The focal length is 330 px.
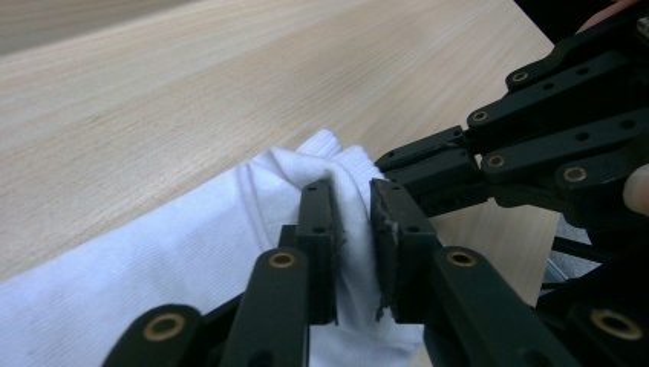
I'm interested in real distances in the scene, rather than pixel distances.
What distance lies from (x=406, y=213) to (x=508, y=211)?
14.8 cm

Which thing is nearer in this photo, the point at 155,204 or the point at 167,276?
the point at 167,276

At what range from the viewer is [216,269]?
0.09m

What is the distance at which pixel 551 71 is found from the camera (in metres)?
0.12

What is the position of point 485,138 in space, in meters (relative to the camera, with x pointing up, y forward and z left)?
(0.017, 0.127, -0.062)

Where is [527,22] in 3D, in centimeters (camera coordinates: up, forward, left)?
(18.2, 37.0, -22.8)

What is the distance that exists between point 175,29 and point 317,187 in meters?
0.10

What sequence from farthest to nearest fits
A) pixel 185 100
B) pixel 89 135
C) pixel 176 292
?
1. pixel 185 100
2. pixel 89 135
3. pixel 176 292

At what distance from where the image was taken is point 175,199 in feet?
0.37

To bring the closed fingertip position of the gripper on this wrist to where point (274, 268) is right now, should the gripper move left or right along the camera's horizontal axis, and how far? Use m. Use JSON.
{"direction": "left", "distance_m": 0.019}

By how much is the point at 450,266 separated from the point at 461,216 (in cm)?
12.1

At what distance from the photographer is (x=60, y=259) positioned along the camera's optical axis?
3.61 inches

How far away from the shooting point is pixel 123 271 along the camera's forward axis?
9.7 cm

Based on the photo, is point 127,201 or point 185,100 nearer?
point 127,201

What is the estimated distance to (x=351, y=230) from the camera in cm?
9.2

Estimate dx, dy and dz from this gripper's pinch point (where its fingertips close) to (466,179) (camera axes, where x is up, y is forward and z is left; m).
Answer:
(0.009, 0.000, -0.039)

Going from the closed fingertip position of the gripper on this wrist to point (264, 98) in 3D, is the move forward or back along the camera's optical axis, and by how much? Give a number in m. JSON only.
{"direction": "forward", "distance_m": 0.035}

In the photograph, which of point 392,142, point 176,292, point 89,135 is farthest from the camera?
point 392,142

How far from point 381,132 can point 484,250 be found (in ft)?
0.27

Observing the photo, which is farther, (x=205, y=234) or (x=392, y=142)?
(x=392, y=142)

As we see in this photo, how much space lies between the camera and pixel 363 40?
0.20m

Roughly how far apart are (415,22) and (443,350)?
0.24 metres

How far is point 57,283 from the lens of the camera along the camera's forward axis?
0.292ft

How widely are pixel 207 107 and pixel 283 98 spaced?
0.04 metres

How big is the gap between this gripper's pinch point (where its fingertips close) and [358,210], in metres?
0.02

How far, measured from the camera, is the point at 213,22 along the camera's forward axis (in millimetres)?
153

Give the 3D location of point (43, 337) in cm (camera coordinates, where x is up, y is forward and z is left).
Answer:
(-3.9, 8.4, 7.1)
